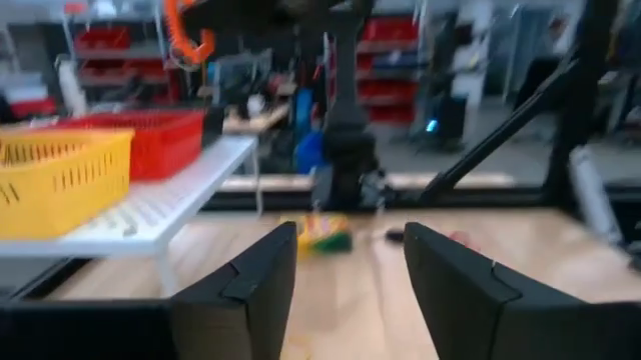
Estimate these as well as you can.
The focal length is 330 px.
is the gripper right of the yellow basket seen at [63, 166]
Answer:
Yes
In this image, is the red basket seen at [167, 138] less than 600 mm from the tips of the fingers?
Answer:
Yes
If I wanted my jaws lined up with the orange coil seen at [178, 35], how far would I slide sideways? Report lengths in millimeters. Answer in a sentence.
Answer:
The lateral move that lines the hand up with the orange coil seen at [178, 35] is 134 mm left.
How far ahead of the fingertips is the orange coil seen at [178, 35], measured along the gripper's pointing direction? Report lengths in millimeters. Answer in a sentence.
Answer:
Looking down the gripper's axis, the fingertips are behind the orange coil seen at [178, 35] by 205 mm.
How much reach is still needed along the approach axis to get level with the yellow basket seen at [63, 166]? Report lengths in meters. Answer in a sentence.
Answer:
The fingertips would come level with the yellow basket seen at [63, 166] after a forward move of 0.112 m.
